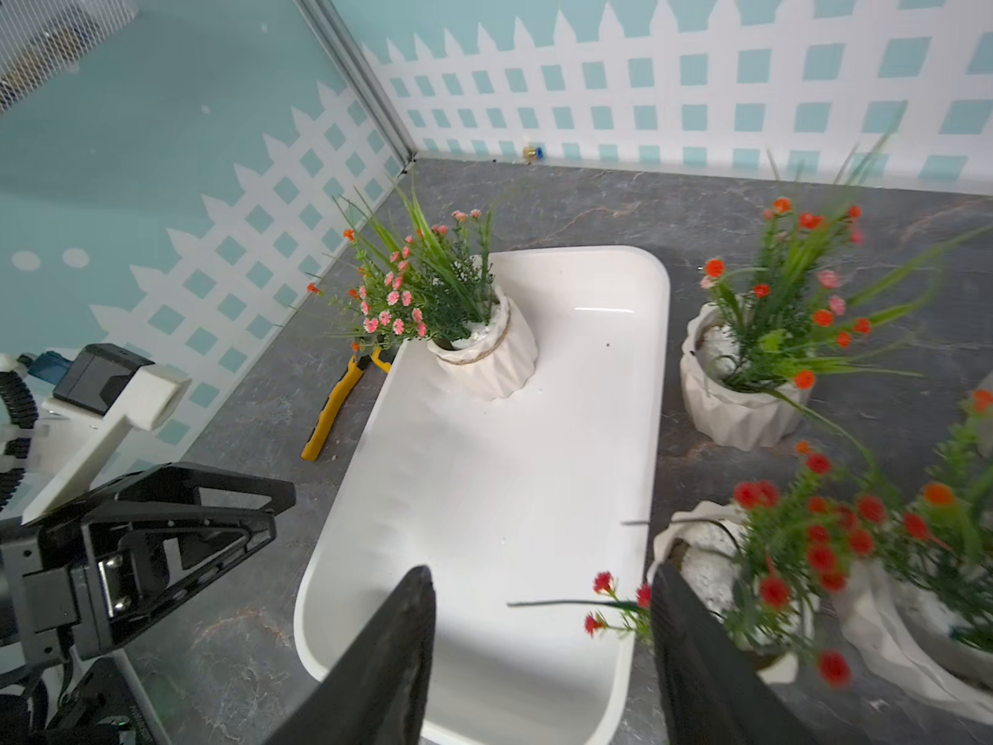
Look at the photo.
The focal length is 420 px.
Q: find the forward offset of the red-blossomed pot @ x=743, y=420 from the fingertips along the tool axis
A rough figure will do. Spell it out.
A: Seven inches.
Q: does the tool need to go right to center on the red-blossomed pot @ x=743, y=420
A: Yes.
